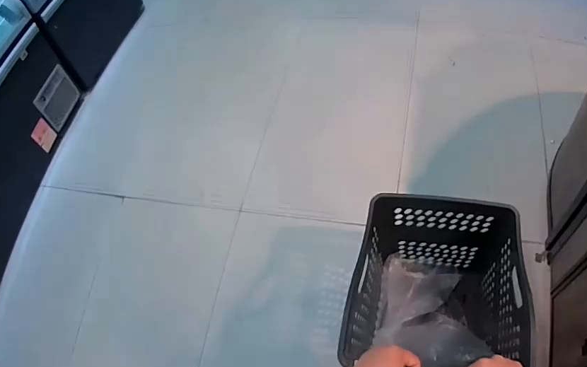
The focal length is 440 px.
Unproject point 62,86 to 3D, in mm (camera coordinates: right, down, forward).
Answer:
(-1429, -594, 2355)

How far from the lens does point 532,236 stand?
149.2cm

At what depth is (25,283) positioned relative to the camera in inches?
73.25

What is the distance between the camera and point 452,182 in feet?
5.588

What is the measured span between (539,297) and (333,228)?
82.3 cm

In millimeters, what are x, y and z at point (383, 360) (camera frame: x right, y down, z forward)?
(115, 235, 538)

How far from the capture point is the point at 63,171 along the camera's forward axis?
225.3cm

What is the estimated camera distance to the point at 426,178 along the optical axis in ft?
5.722

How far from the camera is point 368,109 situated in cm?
197.1

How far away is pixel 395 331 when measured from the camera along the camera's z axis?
46.48 inches

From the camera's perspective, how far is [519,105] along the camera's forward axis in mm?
1829

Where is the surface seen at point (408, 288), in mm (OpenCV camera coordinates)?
(343, 316, 1254)

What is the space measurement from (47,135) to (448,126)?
7.135 feet

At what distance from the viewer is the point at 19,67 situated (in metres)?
1.995
